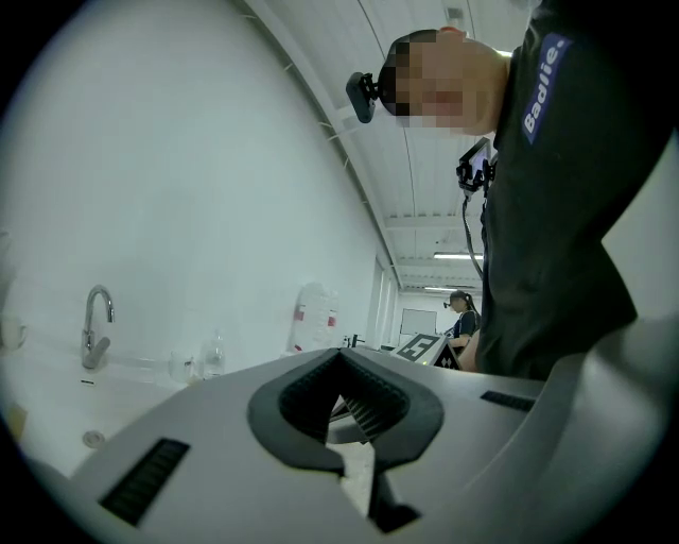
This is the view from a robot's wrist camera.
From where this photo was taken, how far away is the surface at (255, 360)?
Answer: 30.5 inches
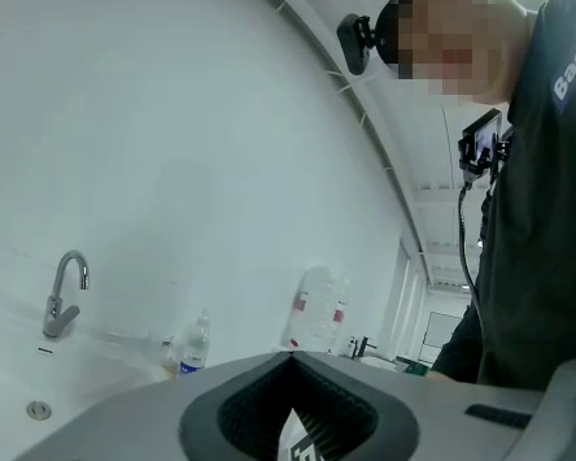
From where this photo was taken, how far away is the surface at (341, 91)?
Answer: 59.7 inches
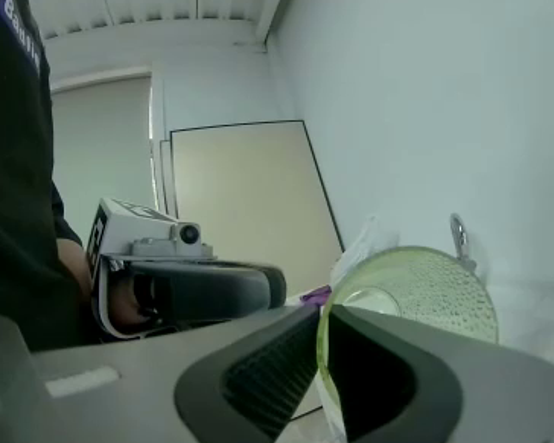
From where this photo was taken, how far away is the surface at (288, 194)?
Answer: 56.4 inches
